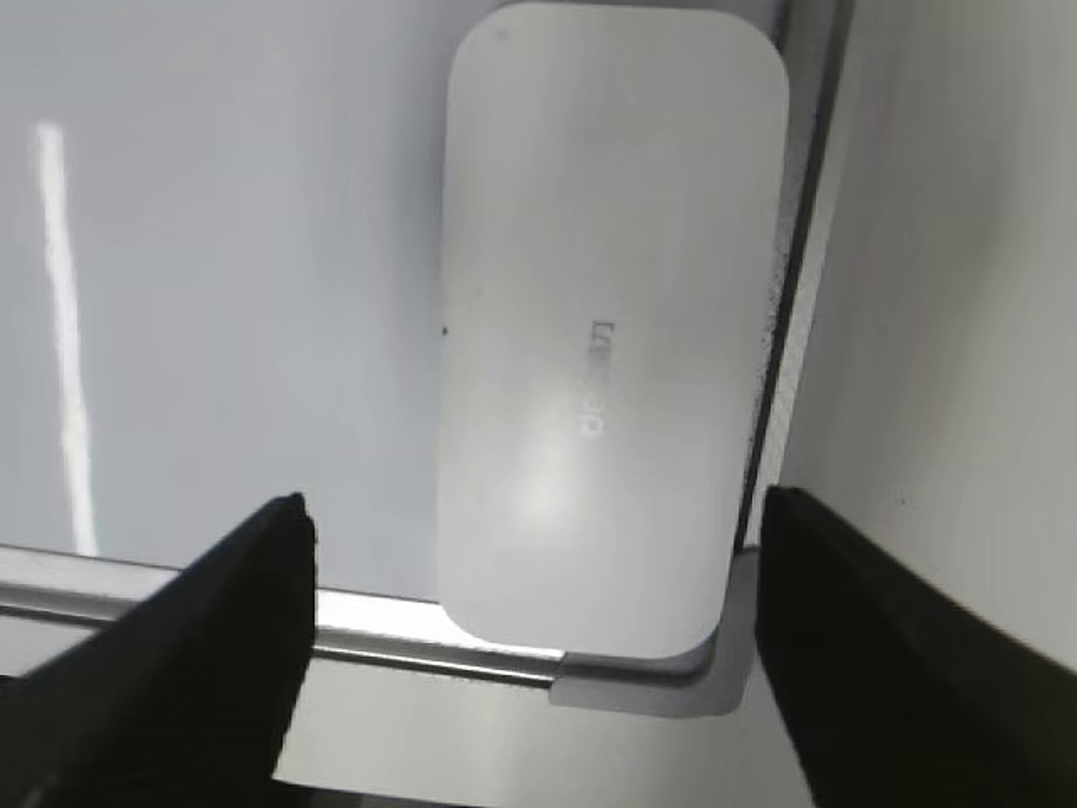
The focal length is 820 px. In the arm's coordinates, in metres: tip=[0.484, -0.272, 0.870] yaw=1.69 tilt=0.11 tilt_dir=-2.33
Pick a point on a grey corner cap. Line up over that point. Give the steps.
Grey corner cap: at (697, 682)
Where the gripper would land: (546, 413)
Error right in the image ≈ 0.037 m
Error up in the image ≈ -0.076 m
Image right, in the arm's axes = (cos(yaw), sin(yaw)) = (cos(1.69), sin(1.69)) = (-0.119, 0.993)
Image up, in the arm's axes = (-sin(yaw), cos(yaw)) = (-0.993, -0.119)
Move = error right × image right + error up × image up = 0.037 × (-0.119, 0.993) + (-0.076) × (-0.993, -0.119) = (0.071, 0.046) m
Target = tip + move = (0.484, -0.272) + (0.071, 0.046) = (0.555, -0.226) m
Distance to move = √(0.071² + 0.046²) = 0.085 m
Lined up before moving (within 0.02 m)? 0.085 ≥ 0.02, so no
